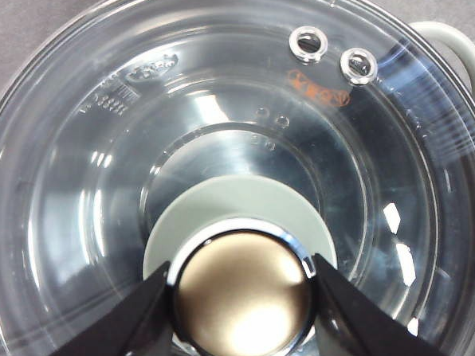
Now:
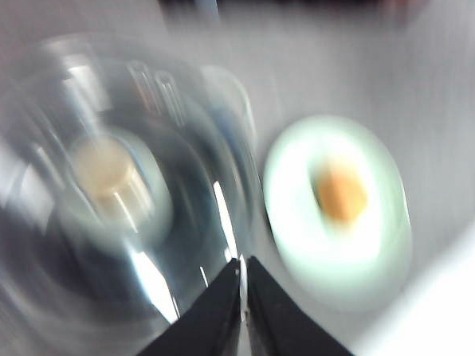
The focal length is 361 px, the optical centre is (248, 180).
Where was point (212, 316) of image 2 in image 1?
on the gripper
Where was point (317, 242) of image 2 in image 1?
out of view
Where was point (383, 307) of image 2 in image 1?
out of view
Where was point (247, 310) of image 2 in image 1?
on the gripper
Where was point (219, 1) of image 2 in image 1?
out of view
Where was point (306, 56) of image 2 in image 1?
out of view
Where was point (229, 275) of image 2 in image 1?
on the gripper
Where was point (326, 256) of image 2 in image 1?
out of view
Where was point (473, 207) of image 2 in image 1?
out of view
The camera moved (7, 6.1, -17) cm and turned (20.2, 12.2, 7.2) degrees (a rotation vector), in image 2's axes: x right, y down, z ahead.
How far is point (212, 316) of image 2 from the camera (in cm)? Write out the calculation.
Same point in image 1: it moves with the camera, so can't triangulate
Estimated depth ~ 8.6 cm
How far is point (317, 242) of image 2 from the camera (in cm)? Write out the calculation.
Same point in image 1: out of view, so can't triangulate
Estimated depth ~ 49.0 cm
